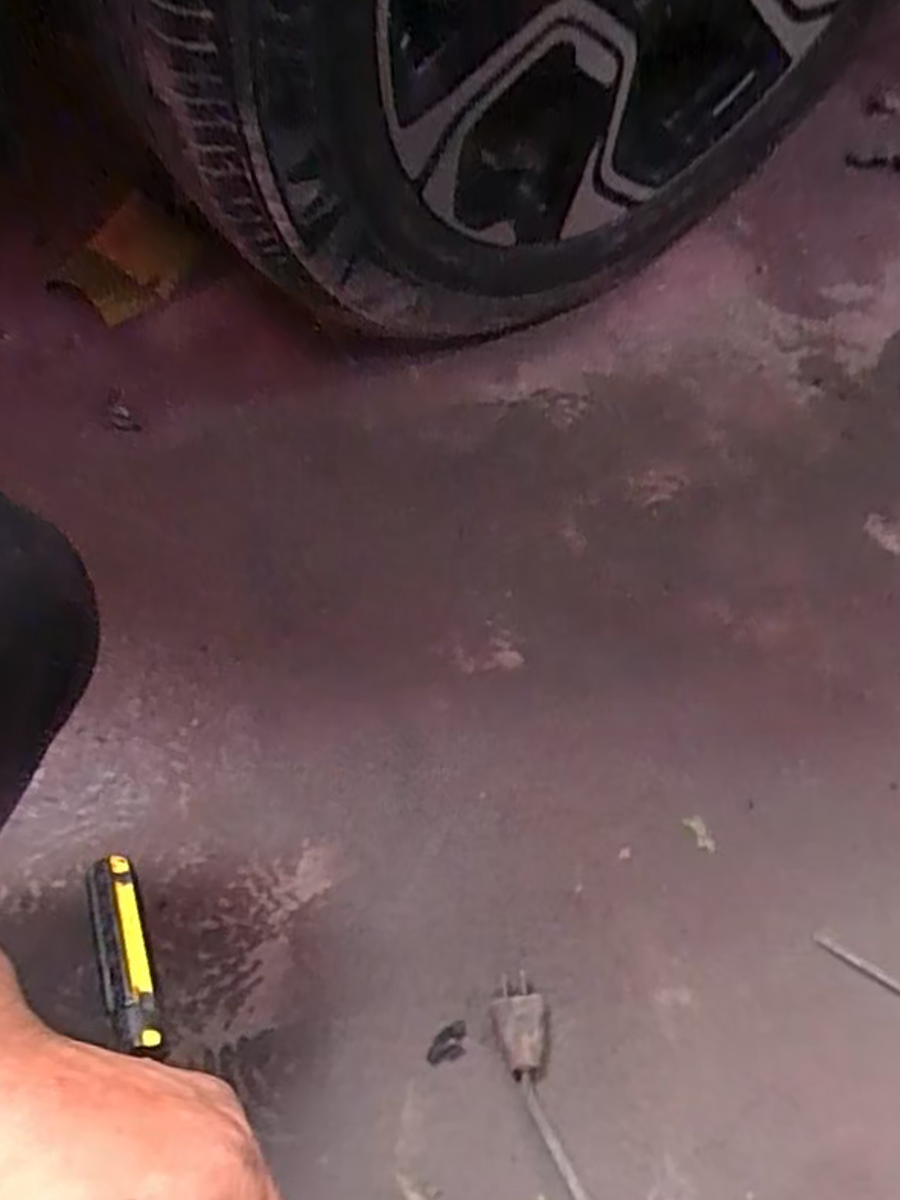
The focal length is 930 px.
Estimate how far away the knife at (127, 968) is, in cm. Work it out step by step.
Edges: (107, 855), (142, 1055)
Real span parallel to the image plane ≈ 7.1 cm
Apparent span = √((142 − 107)² + (1055 − 855)²) = 203 px
Distance = focal length × real span / apparent span = 930 × 7.1 / 203 = 32.5 cm
